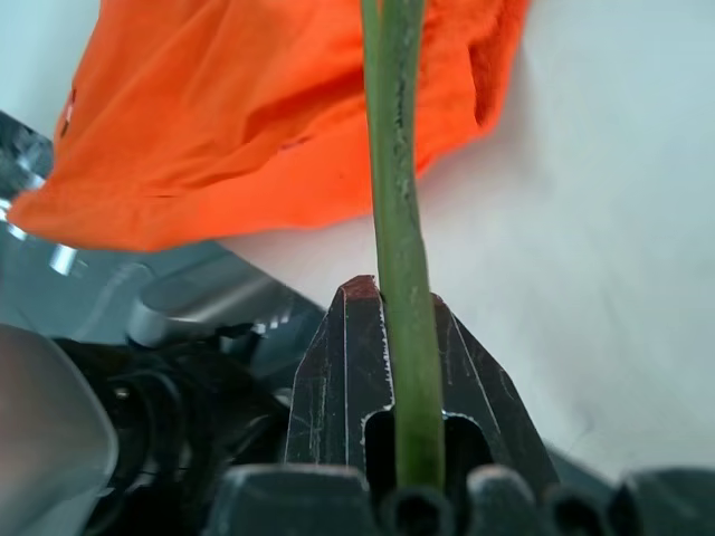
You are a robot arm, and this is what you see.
From the lens, point x=136, y=144 is about 0.285 meters away.
For point x=684, y=277 versus point x=280, y=131, closer to the camera is point x=684, y=277.
Measured in 3D, the distance from point x=622, y=59 to point x=280, y=131 is 0.156 meters.
Point x=95, y=506 sits 0.283 meters from the camera.
From the lens, point x=183, y=302 is about 0.484 meters away.
